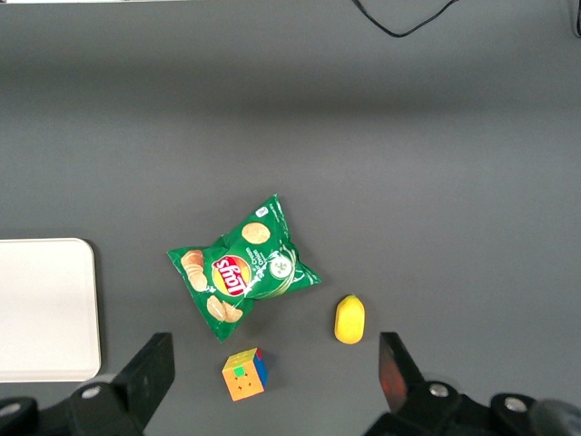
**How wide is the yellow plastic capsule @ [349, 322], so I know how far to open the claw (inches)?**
1.8

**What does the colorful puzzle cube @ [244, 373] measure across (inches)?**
2.5

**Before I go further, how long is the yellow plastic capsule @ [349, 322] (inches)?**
3.1

